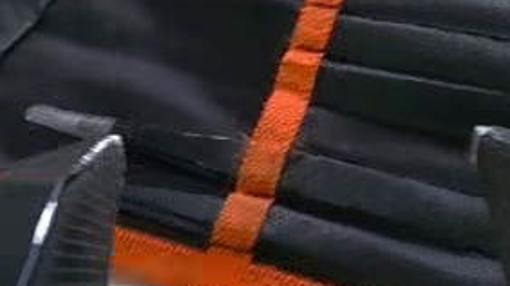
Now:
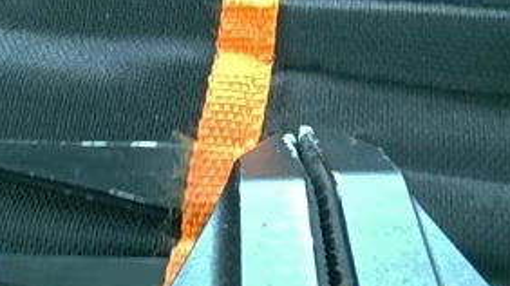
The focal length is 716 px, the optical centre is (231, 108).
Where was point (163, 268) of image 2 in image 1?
[222, 204]
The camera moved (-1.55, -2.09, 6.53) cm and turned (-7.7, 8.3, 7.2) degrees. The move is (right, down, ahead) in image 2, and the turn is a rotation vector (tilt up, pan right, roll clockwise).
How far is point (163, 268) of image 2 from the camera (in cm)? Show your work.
In image 1: (222, 204)
Lens distortion: small
Corrected for the turn = (222, 204) rotated by (7.7, -8.3, -7.2) degrees = (124, 115)
Disparity in y = 115 - 268 = -153 px
Pixels from centre = 115 - 108 = 7 px
Depth = (focal length * move down - pixels from centre * move ahead) / disparity = (716 * (-2.09) - 7 * 6.53) / (-153) = (-1496.44 - 45.71) / (-153) = -1542.15 / (-153) = 10.1 cm
